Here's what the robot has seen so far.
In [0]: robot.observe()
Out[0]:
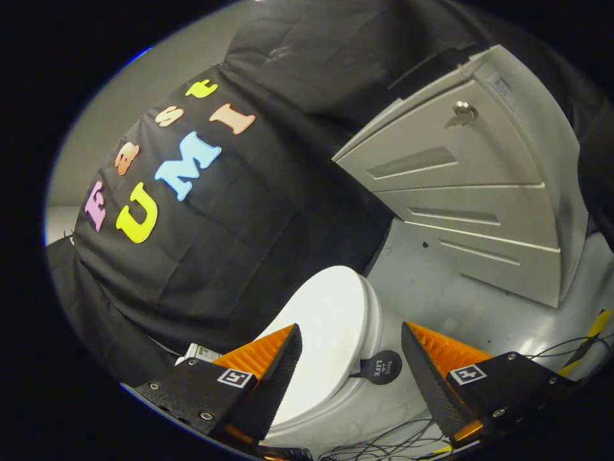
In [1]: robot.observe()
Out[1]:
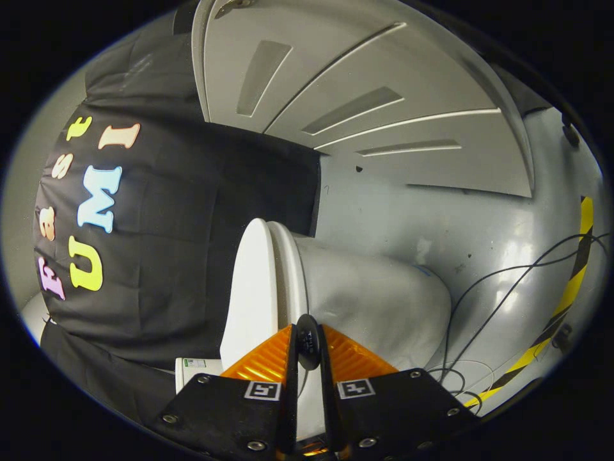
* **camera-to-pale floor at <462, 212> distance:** 436 mm
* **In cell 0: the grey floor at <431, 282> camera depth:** 698 mm
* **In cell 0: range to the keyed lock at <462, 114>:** 108 mm
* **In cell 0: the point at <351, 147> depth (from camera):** 338 mm
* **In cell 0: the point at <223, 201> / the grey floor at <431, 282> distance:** 1073 mm
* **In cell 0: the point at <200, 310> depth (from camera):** 948 mm
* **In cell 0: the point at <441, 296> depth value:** 610 mm
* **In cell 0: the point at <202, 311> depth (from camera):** 950 mm
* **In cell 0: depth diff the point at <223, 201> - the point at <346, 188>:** -188 mm
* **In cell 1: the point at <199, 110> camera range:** 867 mm
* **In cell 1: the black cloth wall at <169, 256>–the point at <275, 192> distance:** 685 mm
